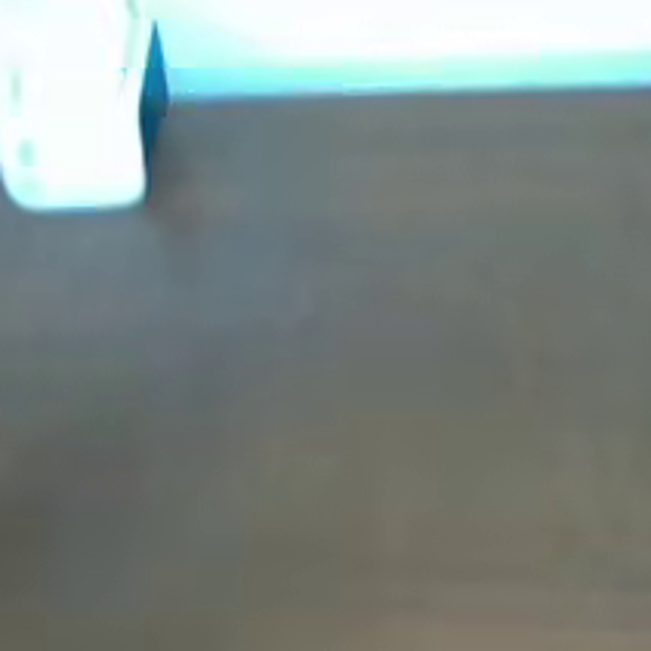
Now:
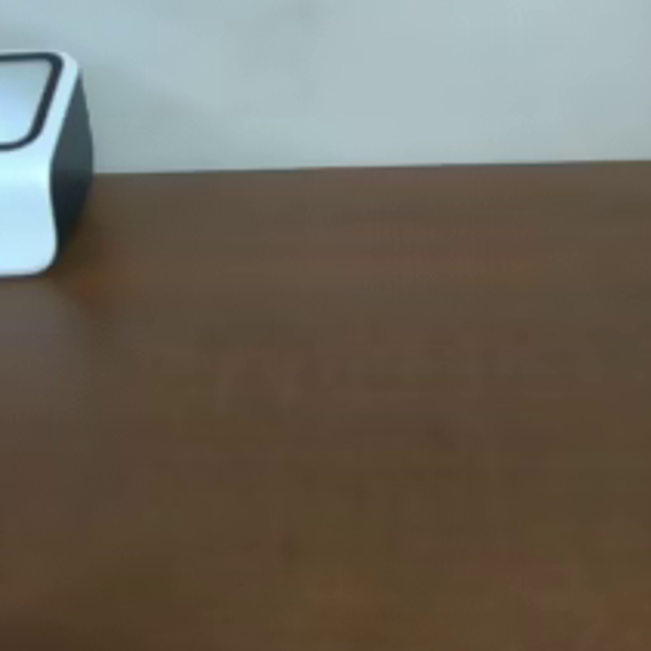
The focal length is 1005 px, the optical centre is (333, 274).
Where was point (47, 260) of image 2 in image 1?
[139, 196]
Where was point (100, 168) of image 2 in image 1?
[174, 95]
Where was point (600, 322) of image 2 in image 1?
[614, 252]
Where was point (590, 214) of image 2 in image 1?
[613, 142]
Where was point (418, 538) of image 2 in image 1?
[458, 444]
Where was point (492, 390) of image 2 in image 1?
[520, 315]
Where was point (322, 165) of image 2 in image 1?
[373, 88]
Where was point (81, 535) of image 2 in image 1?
[194, 440]
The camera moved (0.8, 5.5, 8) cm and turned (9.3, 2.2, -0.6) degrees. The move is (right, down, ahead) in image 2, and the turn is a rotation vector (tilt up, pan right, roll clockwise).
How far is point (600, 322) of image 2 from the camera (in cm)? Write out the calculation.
Same point in image 1: (614, 252)
Lens distortion: small
Corrected for the turn = (614, 252) rotated by (-9.3, -2.2, 0.6) degrees = (575, 418)
Disparity in y = 418 - 322 = 96 px
Pixels from centre = 418 - 274 = 144 px
Depth = (focal length * move down - pixels from centre * move ahead) / disparity = (1005 * 5.5 - 144 * 8) / 96 = (5527.5 - 1152) / 96 = 4375.5 / 96 = 45.6 cm
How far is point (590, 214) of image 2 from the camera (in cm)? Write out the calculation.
Same point in image 1: (613, 142)
Lens distortion: small
Corrected for the turn = (613, 142) rotated by (-9.3, -2.2, 0.6) degrees = (570, 309)
Disparity in y = 309 - 214 = 95 px
Pixels from centre = 309 - 274 = 35 px
Depth = (focal length * move down - pixels from centre * move ahead) / disparity = (1005 * 5.5 - 35 * 8) / 95 = (5527.5 - 280) / 95 = 5247.5 / 95 = 55.2 cm
